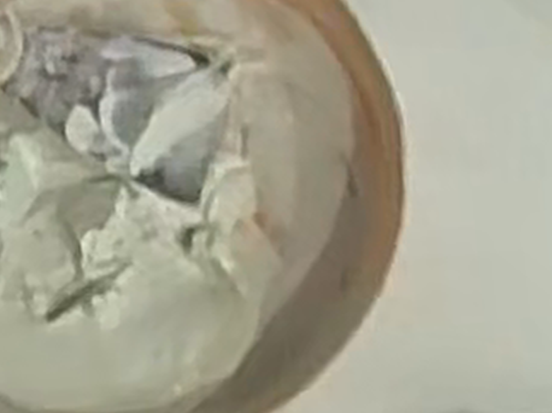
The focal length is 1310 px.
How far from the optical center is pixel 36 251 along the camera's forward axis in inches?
19.51

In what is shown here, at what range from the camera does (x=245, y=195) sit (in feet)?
1.686

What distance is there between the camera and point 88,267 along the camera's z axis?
19.40 inches

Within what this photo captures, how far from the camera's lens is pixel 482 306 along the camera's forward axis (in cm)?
52.0

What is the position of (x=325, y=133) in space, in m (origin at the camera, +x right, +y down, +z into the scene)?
(0.020, -0.029, 0.518)

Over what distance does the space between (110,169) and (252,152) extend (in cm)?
5.7

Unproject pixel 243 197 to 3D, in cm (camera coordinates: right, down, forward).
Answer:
(-1.3, -0.4, 51.3)

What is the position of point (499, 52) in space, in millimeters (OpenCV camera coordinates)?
(93, -64, 543)

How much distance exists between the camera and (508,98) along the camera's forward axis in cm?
53.9

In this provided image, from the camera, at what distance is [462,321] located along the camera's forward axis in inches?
20.37

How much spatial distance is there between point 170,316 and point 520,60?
0.590ft

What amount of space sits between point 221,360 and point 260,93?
0.355ft

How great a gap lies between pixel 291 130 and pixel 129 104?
65 millimetres

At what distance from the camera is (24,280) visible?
49.0cm

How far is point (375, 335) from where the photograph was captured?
0.515 m

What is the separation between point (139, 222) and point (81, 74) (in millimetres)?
61

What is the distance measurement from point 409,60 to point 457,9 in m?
0.030

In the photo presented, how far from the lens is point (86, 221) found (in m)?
0.503
